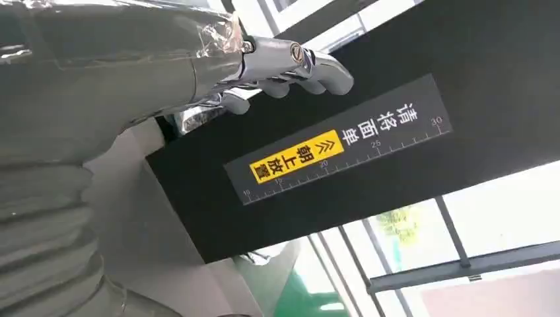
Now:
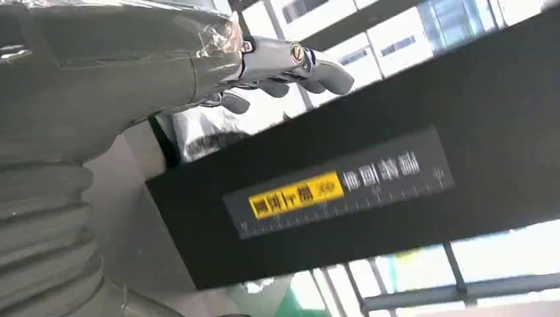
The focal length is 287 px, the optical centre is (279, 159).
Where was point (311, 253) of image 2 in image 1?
[312, 214]
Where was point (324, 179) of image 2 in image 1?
[324, 139]
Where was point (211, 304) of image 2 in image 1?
[219, 275]
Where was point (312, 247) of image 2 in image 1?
[315, 208]
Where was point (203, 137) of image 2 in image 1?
[200, 113]
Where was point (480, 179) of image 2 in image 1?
[479, 123]
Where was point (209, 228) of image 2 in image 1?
[211, 199]
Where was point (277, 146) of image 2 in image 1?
[274, 109]
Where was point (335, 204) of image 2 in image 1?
[335, 161]
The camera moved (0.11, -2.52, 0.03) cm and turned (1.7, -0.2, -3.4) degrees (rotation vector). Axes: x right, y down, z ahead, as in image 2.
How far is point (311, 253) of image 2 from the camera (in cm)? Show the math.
In image 1: (312, 214)
Lens distortion: small
With the camera's turn undone = (312, 214) rotated by (-1.7, 0.2, 3.4) degrees = (310, 225)
Parallax in y = 225 − 253 = -28 px
Pixels from centre = 225 − 159 = 66 px
Depth = (focal length × move down − pixels from centre × move ahead) ÷ parallax = (287 × (-2.52) − 66 × 0.03) ÷ (-28) = (-723.24 − 1.98) ÷ (-28) = -725.22 ÷ (-28) = 25.9 cm
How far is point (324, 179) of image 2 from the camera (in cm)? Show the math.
In image 1: (324, 139)
Lens distortion: small
With the camera's turn undone = (324, 139) rotated by (-1.7, 0.2, 3.4) degrees = (326, 150)
Parallax in y = 150 − 179 = -29 px
Pixels from centre = 150 − 159 = -9 px
Depth = (focal length × move down − pixels from centre × move ahead) ÷ parallax = (287 × (-2.52) − (-9) × 0.03) ÷ (-29) = (-723.24 − (-0.27)) ÷ (-29) = -722.97 ÷ (-29) = 24.9 cm
